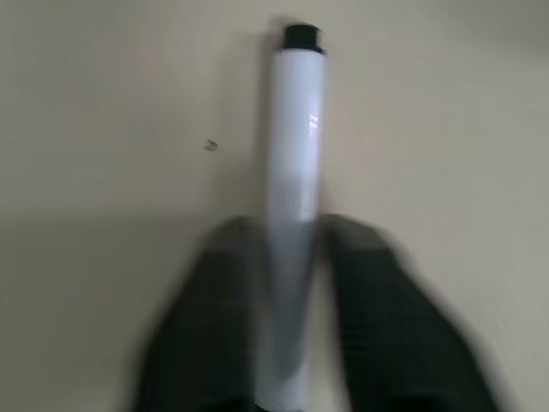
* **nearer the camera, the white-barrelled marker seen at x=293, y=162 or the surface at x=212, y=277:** surface at x=212, y=277
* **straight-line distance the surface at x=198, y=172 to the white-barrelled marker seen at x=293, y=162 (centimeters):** 1.9
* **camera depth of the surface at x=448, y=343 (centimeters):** 7.1
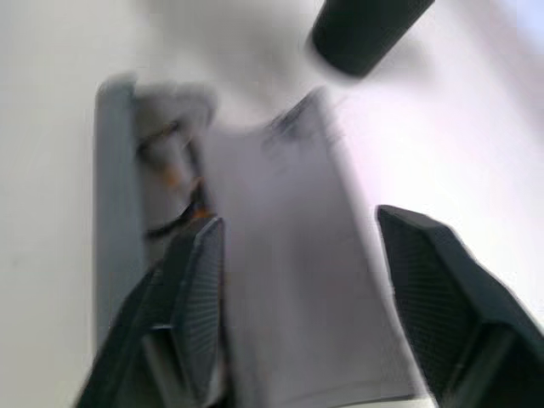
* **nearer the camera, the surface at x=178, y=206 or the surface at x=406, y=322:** surface at x=406, y=322
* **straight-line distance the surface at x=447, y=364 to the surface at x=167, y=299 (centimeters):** 5.6
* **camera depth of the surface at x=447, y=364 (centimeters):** 6.5
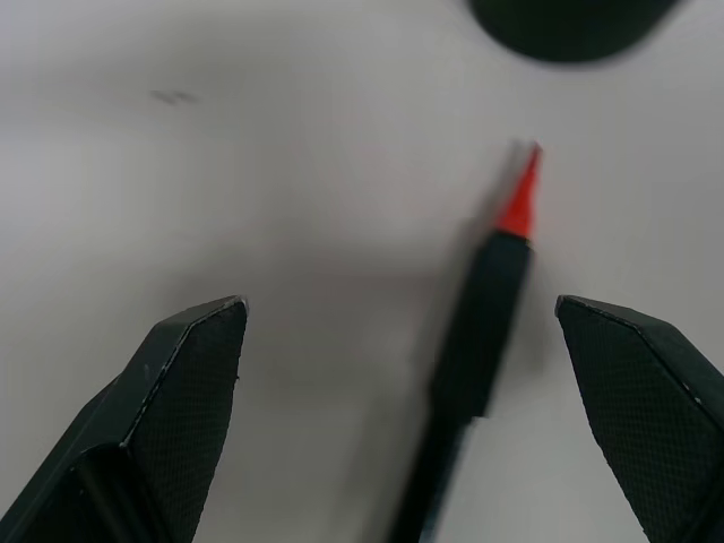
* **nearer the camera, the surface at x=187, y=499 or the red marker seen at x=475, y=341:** surface at x=187, y=499
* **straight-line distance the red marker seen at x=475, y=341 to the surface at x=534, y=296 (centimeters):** 1.9
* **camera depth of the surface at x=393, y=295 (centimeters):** 11.6
